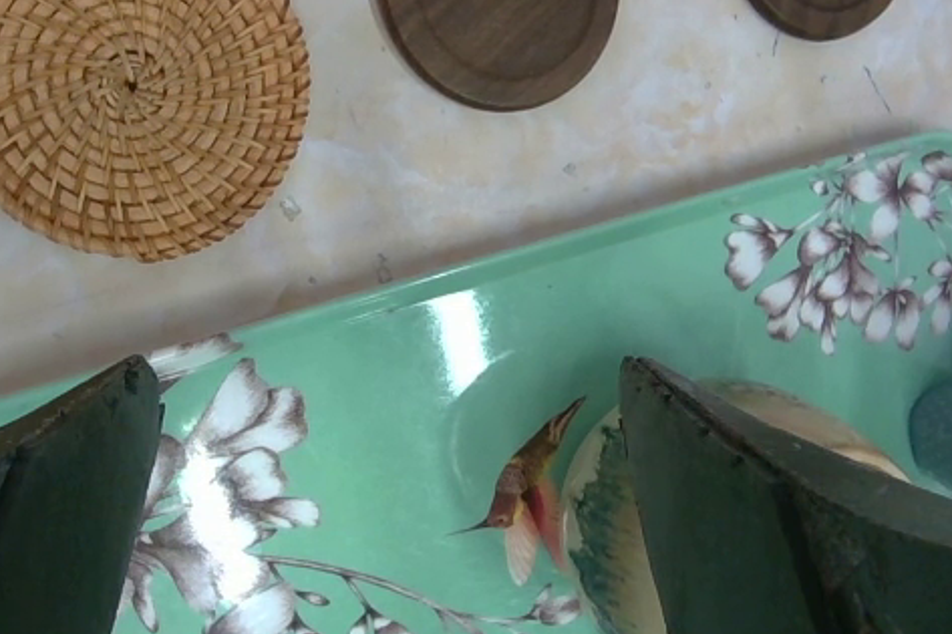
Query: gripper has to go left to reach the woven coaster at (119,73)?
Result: Yes.
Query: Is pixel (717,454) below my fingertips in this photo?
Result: Yes.
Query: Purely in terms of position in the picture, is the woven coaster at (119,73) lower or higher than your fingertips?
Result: Higher.
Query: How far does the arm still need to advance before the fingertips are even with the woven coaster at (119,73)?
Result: 11.4 cm.
